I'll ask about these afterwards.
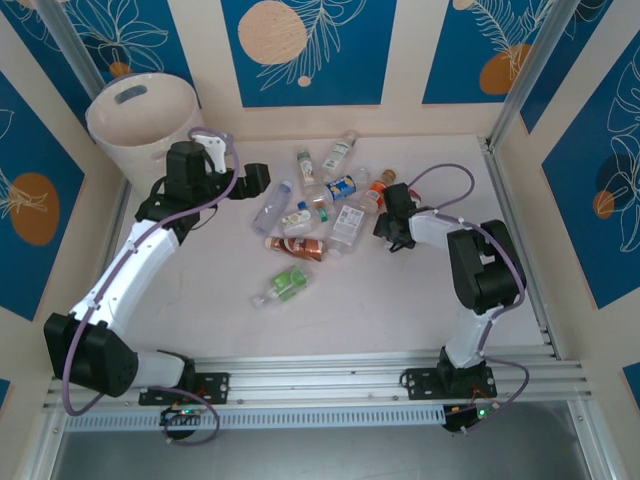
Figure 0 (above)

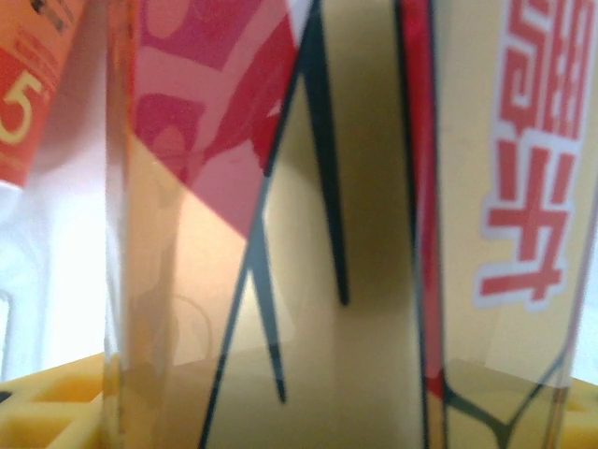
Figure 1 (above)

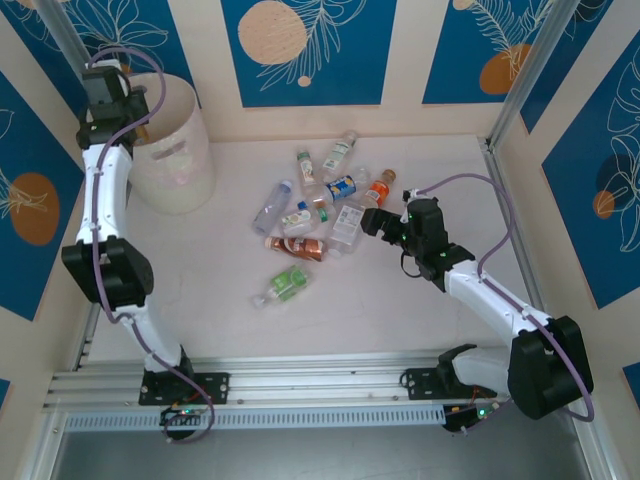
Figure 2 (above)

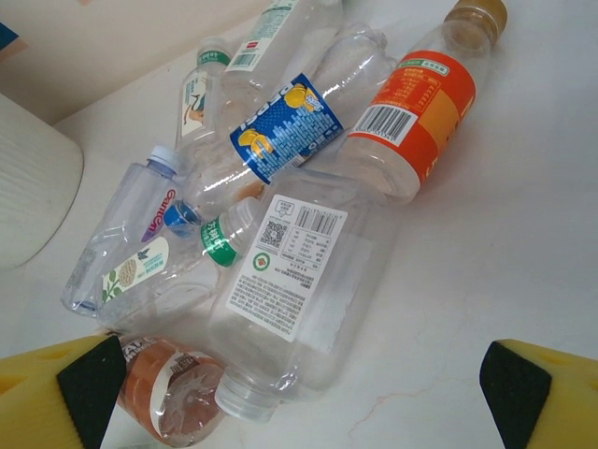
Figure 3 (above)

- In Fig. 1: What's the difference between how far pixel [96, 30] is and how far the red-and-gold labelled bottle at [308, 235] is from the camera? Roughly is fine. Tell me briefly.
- 0.05 m behind.
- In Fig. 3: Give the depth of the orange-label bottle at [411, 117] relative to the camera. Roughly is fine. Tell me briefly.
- It's roughly 0.22 m from the lens.
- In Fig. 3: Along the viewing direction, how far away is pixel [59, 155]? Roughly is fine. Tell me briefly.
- The camera is 0.51 m from pixel [59, 155].
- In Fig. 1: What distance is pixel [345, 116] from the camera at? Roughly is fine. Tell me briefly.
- Around 0.05 m.
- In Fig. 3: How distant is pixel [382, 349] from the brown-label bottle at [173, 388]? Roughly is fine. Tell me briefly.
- Roughly 0.13 m in a straight line.
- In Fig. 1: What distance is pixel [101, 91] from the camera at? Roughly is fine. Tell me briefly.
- 0.11 m, roughly.
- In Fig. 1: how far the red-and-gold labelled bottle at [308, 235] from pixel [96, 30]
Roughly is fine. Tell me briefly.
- About 0.10 m.
